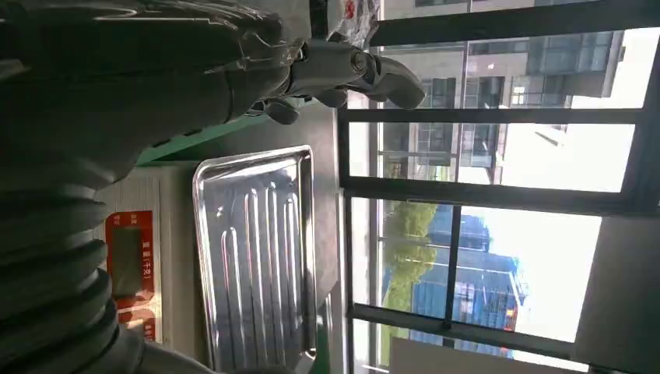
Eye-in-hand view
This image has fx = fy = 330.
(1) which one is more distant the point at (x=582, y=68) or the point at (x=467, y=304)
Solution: The point at (x=467, y=304).
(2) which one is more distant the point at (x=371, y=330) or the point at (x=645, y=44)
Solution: The point at (x=371, y=330).
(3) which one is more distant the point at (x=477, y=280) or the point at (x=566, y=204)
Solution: The point at (x=477, y=280).
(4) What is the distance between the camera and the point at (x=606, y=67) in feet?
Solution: 7.4 ft.
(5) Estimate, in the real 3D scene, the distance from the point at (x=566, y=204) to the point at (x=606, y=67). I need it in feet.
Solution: 3.2 ft.
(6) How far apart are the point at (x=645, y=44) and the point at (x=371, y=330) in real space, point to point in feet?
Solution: 10.7 ft.
